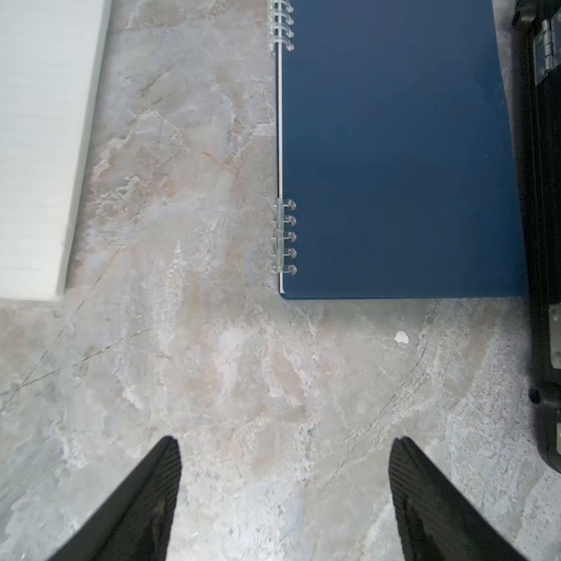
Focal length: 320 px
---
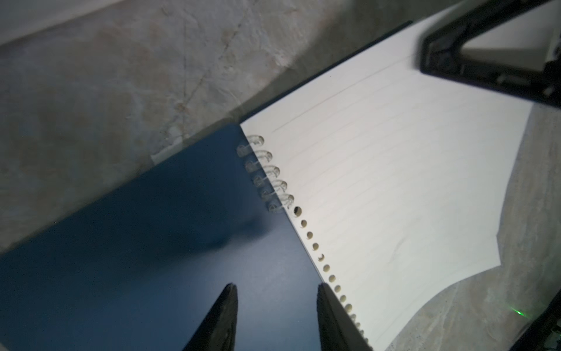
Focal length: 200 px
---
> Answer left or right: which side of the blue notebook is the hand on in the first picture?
Left
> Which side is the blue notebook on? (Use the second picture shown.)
Left
